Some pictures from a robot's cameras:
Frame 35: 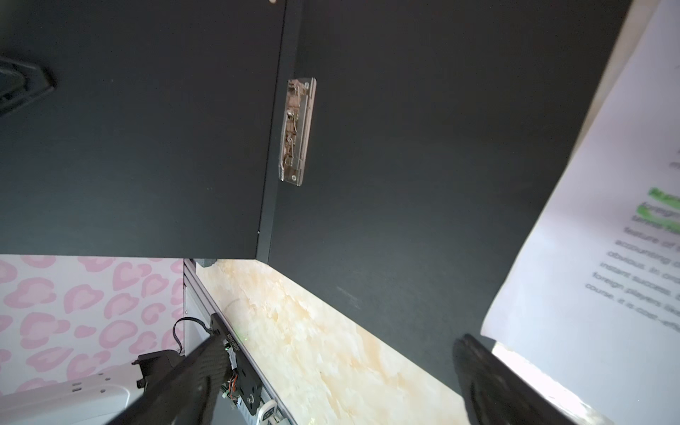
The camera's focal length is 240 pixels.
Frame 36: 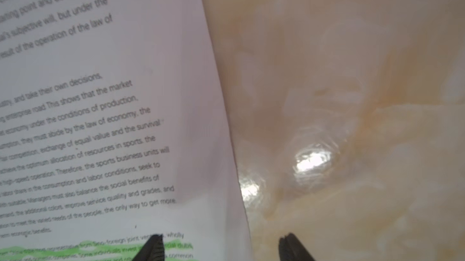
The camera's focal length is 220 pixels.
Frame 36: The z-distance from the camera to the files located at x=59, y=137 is 0.11 m.
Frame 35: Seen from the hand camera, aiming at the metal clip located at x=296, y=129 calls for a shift up.
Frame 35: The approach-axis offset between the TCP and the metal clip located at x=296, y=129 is 0.23 m.
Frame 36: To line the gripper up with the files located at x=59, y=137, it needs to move 0.08 m left.
